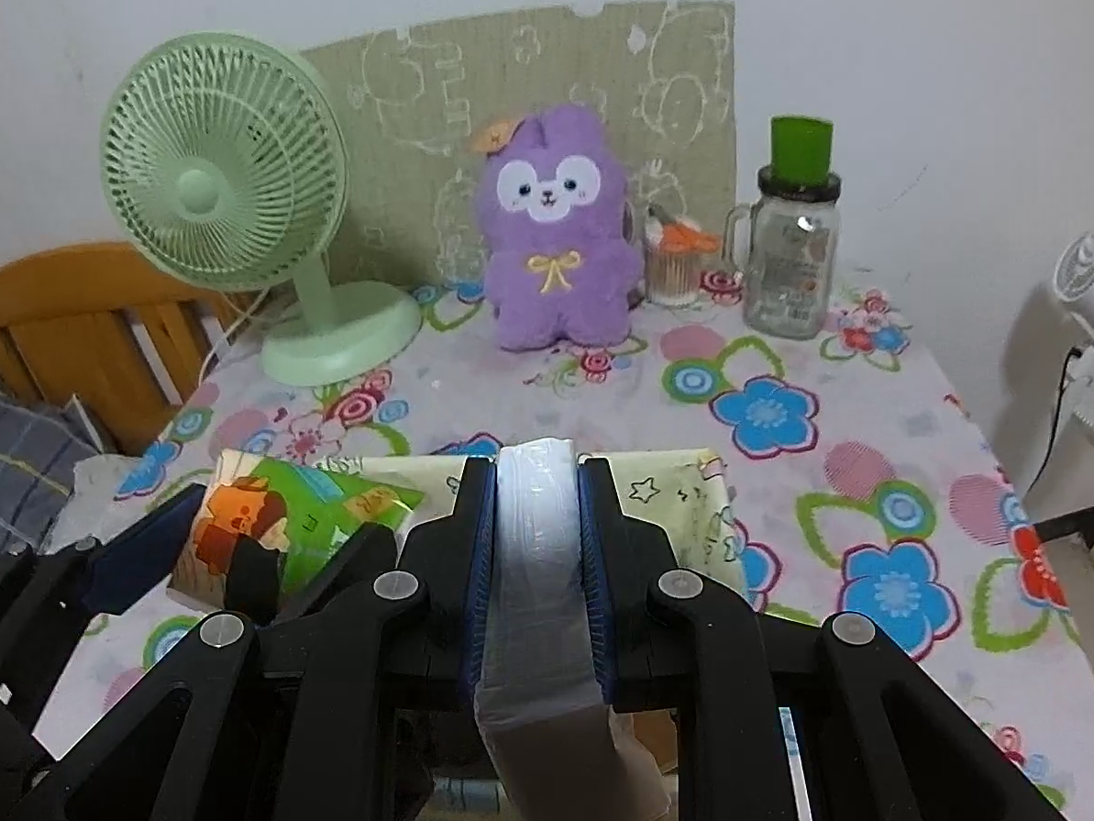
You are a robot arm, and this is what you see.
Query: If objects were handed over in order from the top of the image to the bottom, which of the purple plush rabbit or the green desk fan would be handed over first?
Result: The green desk fan
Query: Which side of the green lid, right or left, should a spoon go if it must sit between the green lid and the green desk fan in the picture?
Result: Left
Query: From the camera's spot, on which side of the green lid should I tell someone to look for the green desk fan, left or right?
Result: Left
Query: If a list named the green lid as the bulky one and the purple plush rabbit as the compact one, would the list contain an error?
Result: Yes
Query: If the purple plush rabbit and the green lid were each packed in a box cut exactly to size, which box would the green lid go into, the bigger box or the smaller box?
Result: The smaller box
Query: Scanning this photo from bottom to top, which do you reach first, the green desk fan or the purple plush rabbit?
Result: The purple plush rabbit
